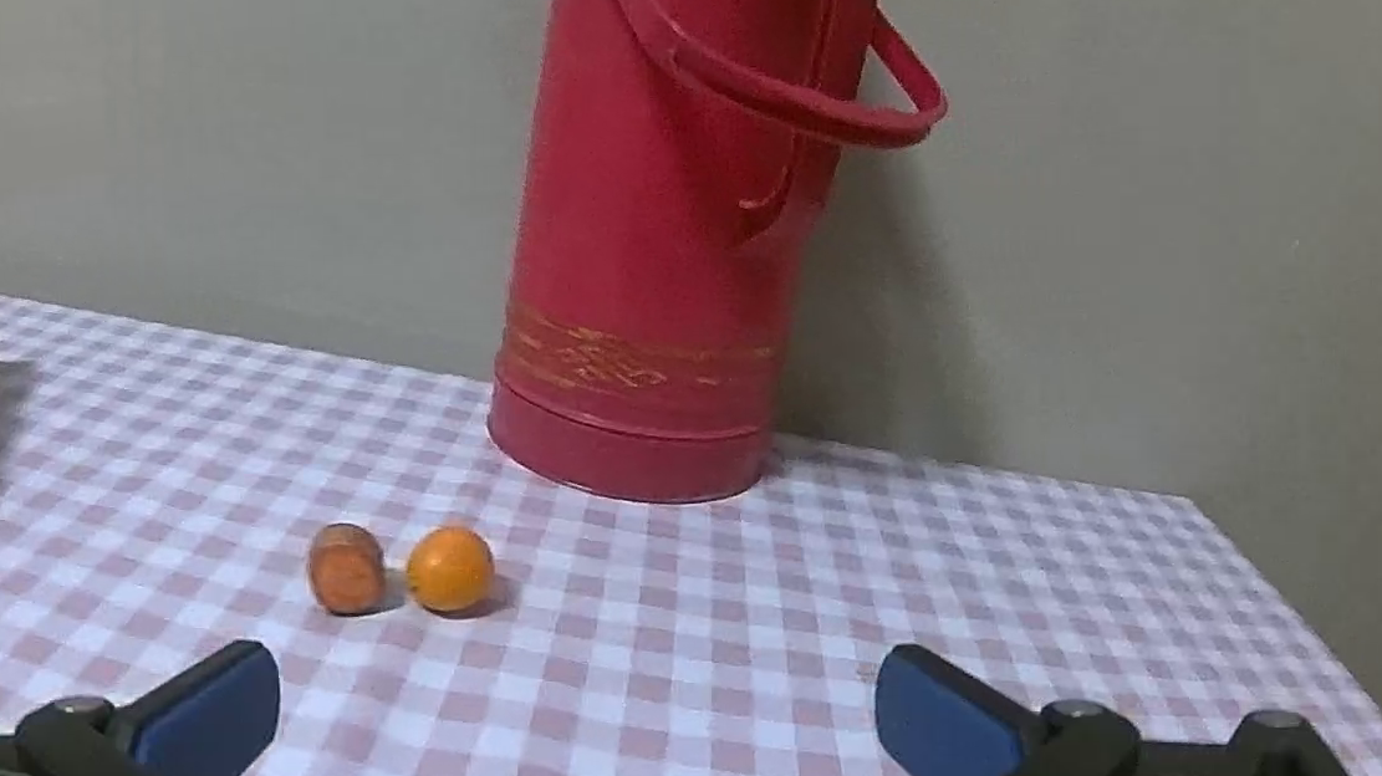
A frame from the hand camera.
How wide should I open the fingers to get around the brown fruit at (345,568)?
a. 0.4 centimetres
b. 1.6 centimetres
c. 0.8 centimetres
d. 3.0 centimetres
d
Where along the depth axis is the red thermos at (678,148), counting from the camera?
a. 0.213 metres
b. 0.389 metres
b
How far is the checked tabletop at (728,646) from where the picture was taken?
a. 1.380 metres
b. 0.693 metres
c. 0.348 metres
c
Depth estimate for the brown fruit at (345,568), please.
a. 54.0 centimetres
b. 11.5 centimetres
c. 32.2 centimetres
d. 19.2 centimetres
c
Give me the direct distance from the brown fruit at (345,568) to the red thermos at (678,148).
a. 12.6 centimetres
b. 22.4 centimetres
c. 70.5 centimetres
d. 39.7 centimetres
b
